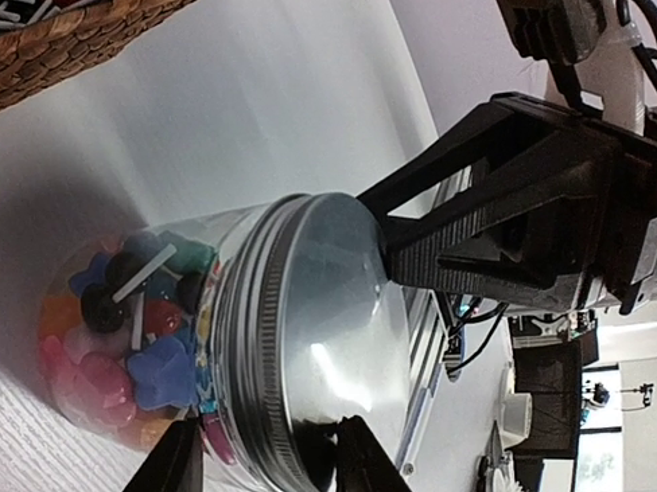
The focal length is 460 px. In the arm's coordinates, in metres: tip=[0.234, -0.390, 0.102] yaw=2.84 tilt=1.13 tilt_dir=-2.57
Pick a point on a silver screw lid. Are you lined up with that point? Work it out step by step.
Silver screw lid: at (318, 321)
Where the gripper would land if lowered vertically: (263, 440)
Offset right in the image ~ 0.008 m
Offset up in the image ~ 0.028 m
Image right, in the arm's axes = (cos(yaw), sin(yaw)) = (cos(2.84), sin(2.84)) = (-0.955, 0.297)
Image up, in the arm's axes = (-sin(yaw), cos(yaw)) = (-0.297, -0.955)
Move = offset right * image right + offset up * image up = 0.008 * (-0.955, 0.297) + 0.028 * (-0.297, -0.955) = (-0.016, -0.024) m
Target = tip + move = (0.234, -0.390) + (-0.016, -0.024) = (0.218, -0.414) m
Length of the move = sqrt((-0.016)**2 + (-0.024)**2) = 0.029 m
Lined up (within 0.02 m)? 0.029 >= 0.02, so no
